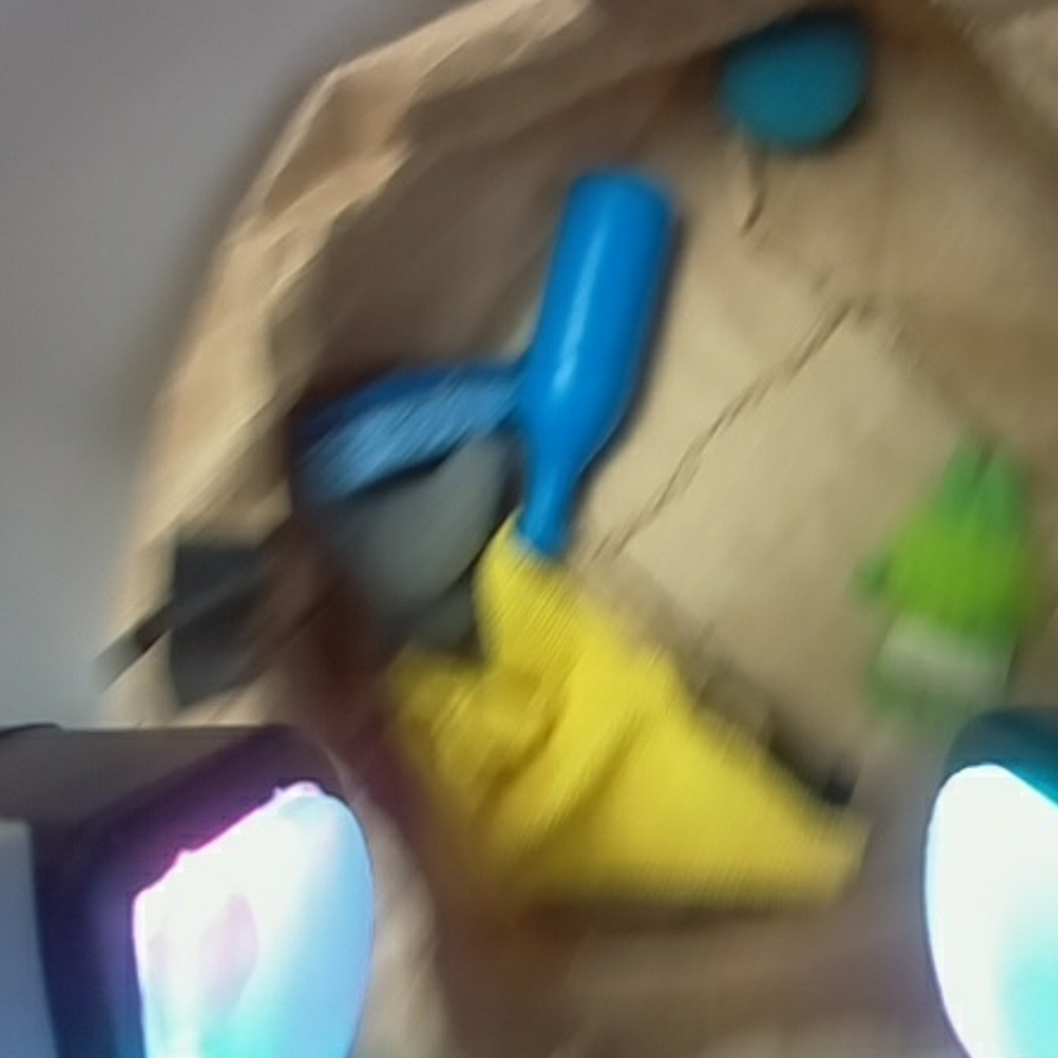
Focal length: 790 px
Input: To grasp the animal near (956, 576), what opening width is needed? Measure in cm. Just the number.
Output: 4.1
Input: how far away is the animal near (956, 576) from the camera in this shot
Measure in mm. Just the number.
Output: 199
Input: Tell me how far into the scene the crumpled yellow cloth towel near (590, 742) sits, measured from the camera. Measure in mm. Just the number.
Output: 220
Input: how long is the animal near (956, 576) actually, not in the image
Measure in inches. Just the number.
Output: 2.9
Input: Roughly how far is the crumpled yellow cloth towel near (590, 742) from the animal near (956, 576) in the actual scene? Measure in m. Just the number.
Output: 0.108
